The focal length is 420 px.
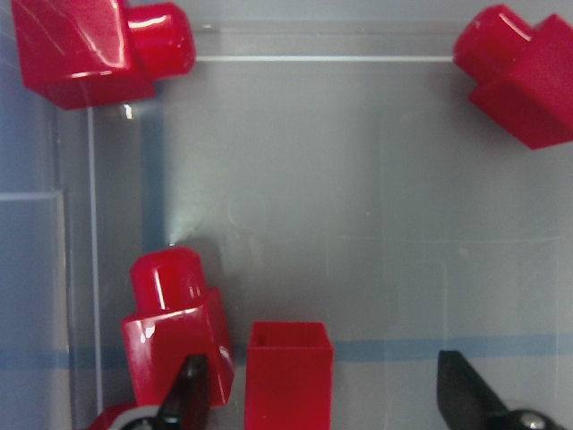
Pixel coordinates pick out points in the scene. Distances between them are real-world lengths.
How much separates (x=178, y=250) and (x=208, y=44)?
0.298 ft

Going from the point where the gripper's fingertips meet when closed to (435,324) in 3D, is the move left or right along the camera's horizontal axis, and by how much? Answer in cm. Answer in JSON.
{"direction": "right", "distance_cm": 5.5}

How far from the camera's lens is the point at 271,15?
18.1cm

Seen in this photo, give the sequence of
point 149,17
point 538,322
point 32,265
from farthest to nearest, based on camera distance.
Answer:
point 538,322 > point 32,265 > point 149,17

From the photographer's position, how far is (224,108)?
0.183m

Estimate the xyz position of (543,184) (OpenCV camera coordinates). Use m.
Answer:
(0.118, -0.015, 0.192)

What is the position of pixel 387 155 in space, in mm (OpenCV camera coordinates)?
(44, -28, 188)

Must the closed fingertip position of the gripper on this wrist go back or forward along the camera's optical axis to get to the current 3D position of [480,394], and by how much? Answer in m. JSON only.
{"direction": "back", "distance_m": 0.044}

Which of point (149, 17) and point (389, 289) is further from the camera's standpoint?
point (389, 289)

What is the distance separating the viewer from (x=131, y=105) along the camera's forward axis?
18.1 centimetres

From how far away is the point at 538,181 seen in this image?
192 millimetres

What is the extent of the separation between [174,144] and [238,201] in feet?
0.123

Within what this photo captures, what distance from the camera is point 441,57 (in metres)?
0.188

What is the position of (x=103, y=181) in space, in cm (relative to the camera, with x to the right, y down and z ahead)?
(-8.1, -1.5, 18.1)

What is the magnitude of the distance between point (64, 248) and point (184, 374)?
88 mm

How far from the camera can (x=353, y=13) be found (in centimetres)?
18.4

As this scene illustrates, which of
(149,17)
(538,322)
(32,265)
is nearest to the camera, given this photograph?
(149,17)

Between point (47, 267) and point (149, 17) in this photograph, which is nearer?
point (149, 17)

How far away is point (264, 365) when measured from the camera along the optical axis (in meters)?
0.147

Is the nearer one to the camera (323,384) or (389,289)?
(323,384)

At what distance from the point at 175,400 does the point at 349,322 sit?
0.093 m

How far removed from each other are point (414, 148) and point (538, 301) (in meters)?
0.092

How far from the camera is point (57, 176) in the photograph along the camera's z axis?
7.05 inches

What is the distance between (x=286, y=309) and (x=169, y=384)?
0.059 m

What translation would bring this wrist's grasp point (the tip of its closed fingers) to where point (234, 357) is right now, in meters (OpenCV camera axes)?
(-0.037, 0.006, 0.026)

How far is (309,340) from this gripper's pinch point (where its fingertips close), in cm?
1.0

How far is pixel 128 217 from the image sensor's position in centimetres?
18.2
